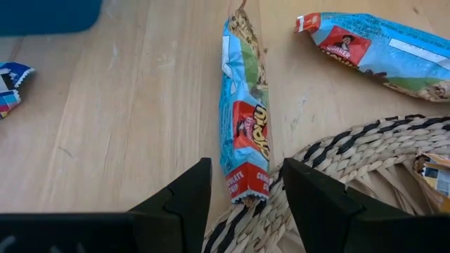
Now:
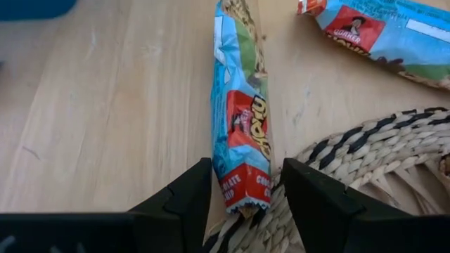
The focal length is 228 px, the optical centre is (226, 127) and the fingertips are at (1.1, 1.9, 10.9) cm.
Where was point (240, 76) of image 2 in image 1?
[244, 88]
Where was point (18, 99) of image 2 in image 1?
[51, 105]
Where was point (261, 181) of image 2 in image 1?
[261, 177]
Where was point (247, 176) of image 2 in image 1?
[248, 173]
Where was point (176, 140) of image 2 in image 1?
[189, 141]
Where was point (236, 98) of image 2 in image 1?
[241, 107]
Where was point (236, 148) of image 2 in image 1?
[240, 150]
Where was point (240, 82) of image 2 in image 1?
[244, 94]
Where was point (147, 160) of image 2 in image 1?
[164, 158]
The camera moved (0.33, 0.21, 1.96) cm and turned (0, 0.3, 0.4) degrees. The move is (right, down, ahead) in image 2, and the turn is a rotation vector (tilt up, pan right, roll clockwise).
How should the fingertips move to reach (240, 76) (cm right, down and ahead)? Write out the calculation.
In image 1: (244, 88)
Lens distortion: small
With the camera's turn undone = (244, 88) rotated by (0, -0.3, -0.4) degrees = (243, 88)
Disparity in y = 88 - 76 = 12 px
Pixels from centre = 88 - 127 = -39 px
Depth = (focal length * move down - pixels from centre * move ahead) / disparity = (228 * 0.21 - (-39) * 1.96) / 12 = (47.88 - (-76.44)) / 12 = 124.32 / 12 = 10.4 cm
Right of the camera = (x - centre x) * depth / focal length = (240 - 226) * 10.4 / 228 = 0.6 cm
Down from the camera = (y - centre y) * depth / focal length = (76 - 127) * 10.4 / 228 = -2.3 cm
From the fingertips = (right, down, depth) - fingertips = (0.6, -2.3, 10.4) - (1.1, 1.9, 10.9) = (-0.5, -4.2, -0.5) cm
Would the fingertips close on that exact spot? no
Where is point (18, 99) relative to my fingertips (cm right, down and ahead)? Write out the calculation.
In image 1: (51, 105)
Lens distortion: small
With the camera's turn undone = (51, 105) rotated by (0, -0.3, -0.4) degrees = (49, 106)
Disparity in x = 49 - 18 = 31 px
Pixels from centre = 49 - 226 = -177 px
Depth = (focal length * move right - pixels from centre * move ahead) / disparity = (228 * 0.33 - (-177) * 1.96) / 31 = (75.24 - (-346.92)) / 31 = 422.16 / 31 = 13.6 cm
Right of the camera: about -12.6 cm
Down from the camera: about -1.7 cm
From the fingertips = (right, down, depth) - fingertips = (-12.6, -1.7, 13.6) - (1.1, 1.9, 10.9) = (-13.7, -3.6, 2.7) cm
Would the fingertips close on that exact spot? no
